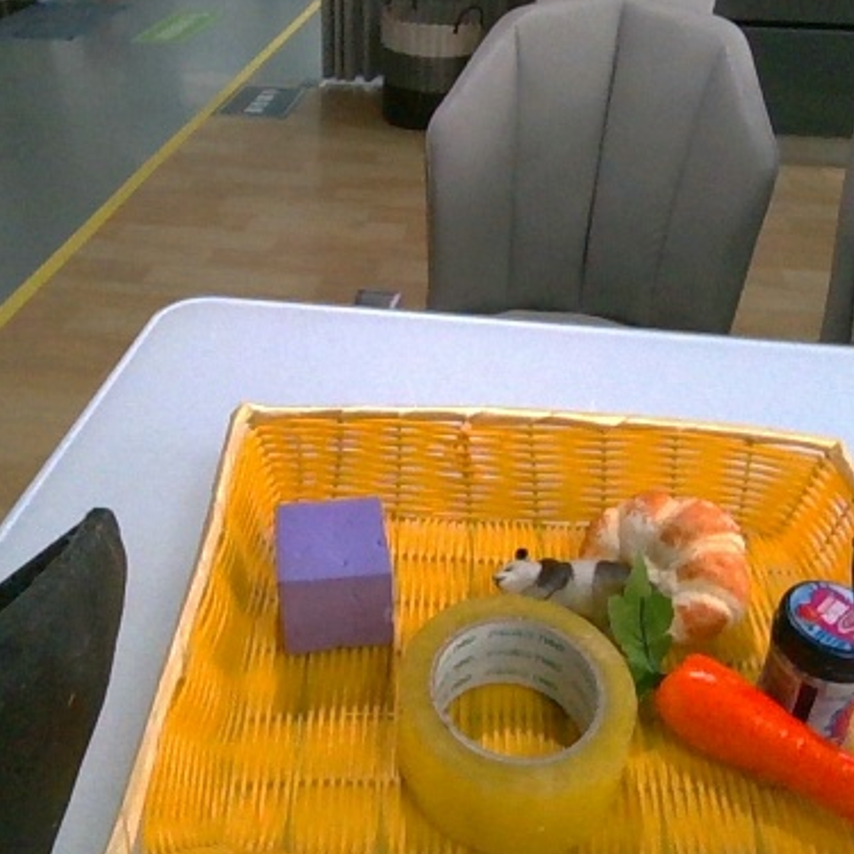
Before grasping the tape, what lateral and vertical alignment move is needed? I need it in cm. Centering the claw on the tape means moving it 5.3 cm to the right and 32.3 cm down.
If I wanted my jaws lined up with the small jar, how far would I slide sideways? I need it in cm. To be in line with the small jar, the fingertips should slide 18.1 cm to the right.
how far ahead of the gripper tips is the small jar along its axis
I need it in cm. Looking down the gripper's axis, the fingertips are behind the small jar by 20.8 cm.
